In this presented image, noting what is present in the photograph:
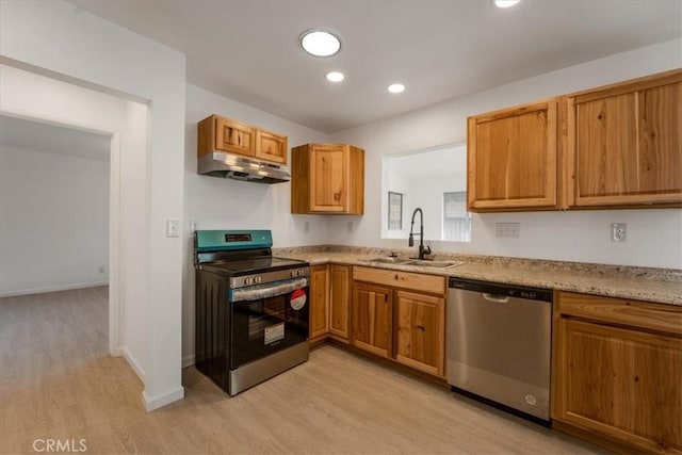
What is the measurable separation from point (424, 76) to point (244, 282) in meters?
2.21

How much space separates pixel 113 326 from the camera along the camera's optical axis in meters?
2.76

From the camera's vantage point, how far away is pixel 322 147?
3273 mm

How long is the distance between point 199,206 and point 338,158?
1.55 metres

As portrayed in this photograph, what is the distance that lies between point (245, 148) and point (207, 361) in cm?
187

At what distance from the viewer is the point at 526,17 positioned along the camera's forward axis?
1689 millimetres

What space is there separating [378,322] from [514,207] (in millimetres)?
1465

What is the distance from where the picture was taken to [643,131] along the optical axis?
1.72 metres

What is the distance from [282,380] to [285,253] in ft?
4.64

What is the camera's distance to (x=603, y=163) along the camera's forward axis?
72.1 inches

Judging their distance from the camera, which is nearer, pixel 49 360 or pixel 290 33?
pixel 290 33

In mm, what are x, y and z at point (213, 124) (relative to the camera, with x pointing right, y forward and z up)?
(-1085, 2436, 880)

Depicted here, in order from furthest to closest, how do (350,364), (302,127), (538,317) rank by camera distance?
(302,127) → (350,364) → (538,317)

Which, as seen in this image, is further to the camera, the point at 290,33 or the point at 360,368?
the point at 360,368

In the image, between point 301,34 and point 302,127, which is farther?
point 302,127

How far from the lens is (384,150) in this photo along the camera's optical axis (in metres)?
3.36

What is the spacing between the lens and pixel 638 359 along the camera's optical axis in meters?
1.50

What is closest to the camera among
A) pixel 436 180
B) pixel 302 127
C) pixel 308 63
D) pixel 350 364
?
pixel 308 63

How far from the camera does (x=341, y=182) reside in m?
3.29

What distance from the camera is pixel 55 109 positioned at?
2.38 m

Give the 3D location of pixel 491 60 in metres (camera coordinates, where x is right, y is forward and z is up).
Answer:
(1.13, 2.13, 1.25)

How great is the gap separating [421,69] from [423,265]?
5.41ft

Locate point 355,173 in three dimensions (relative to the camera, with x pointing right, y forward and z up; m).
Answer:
(0.17, 3.41, 0.65)
